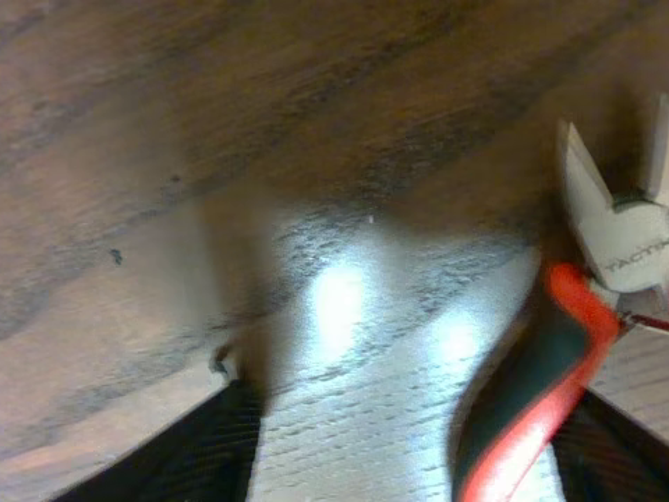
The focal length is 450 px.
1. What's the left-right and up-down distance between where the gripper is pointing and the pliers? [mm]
40 mm to the right, 35 mm up
